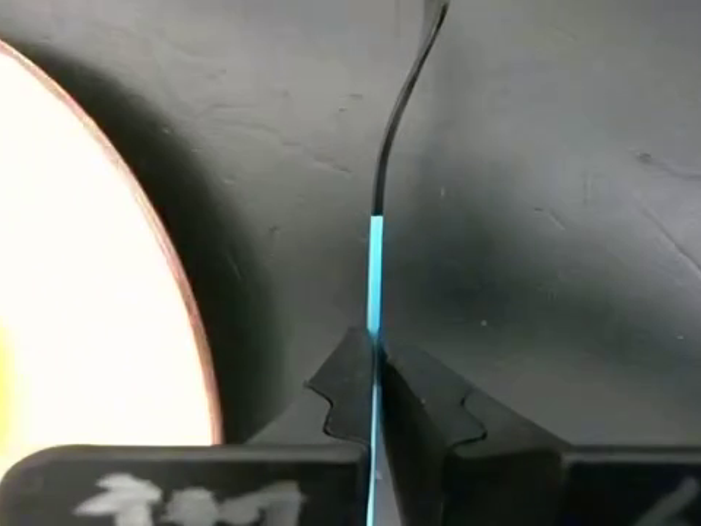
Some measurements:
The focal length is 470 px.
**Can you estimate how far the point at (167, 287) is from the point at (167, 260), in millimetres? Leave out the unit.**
8

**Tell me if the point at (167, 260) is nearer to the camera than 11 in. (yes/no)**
Yes.

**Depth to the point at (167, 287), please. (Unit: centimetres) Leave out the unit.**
13.8

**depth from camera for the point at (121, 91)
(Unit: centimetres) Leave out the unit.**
15.2

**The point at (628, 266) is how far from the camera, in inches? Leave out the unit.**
5.3

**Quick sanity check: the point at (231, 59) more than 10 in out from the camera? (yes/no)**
No.

